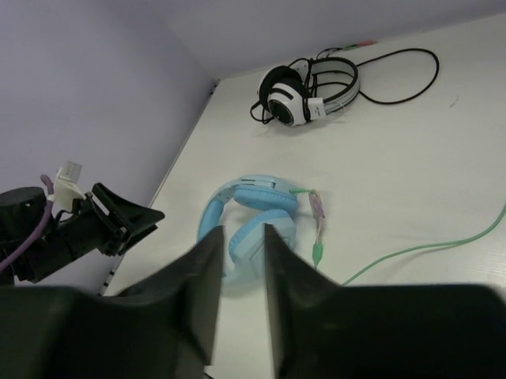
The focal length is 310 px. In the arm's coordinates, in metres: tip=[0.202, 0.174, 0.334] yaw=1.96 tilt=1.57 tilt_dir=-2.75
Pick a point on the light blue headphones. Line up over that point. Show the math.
Light blue headphones: pixel (262, 193)
Spot straight below the gripper: (404, 356)
Offset right in the image ≈ -0.123 m
Offset up in the image ≈ 0.232 m
Image right, in the arm's axes = (cos(yaw), sin(yaw)) = (cos(1.96), sin(1.96)) = (-0.379, 0.925)
Image up, in the arm's axes = (-sin(yaw), cos(yaw)) = (-0.925, -0.379)
Move = offset right * image right + offset up * image up = -0.123 * (-0.379, 0.925) + 0.232 * (-0.925, -0.379) = (-0.168, -0.202) m
New position = tip + move = (0.202, 0.174) + (-0.168, -0.202) = (0.034, -0.028) m
Distance to move = sqrt((-0.168)^2 + (-0.202)^2) = 0.263 m
Lined up before moving (within 0.02 m)? 0.263 >= 0.02, so no
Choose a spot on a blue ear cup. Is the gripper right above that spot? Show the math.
Blue ear cup: pixel (247, 242)
Spot straight below the gripper: (404, 356)
Offset right in the image ≈ -0.148 m
Offset up in the image ≈ 0.147 m
Image right, in the arm's axes = (cos(yaw), sin(yaw)) = (cos(1.96), sin(1.96)) = (-0.379, 0.925)
Image up, in the arm's axes = (-sin(yaw), cos(yaw)) = (-0.925, -0.379)
Move = offset right * image right + offset up * image up = -0.148 * (-0.379, 0.925) + 0.147 * (-0.925, -0.379) = (-0.080, -0.193) m
New position = tip + move = (0.202, 0.174) + (-0.080, -0.193) = (0.122, -0.019) m
Distance to move = sqrt((-0.080)^2 + (-0.193)^2) = 0.209 m
Lined up (within 0.02 m)? 0.209 >= 0.02, so no
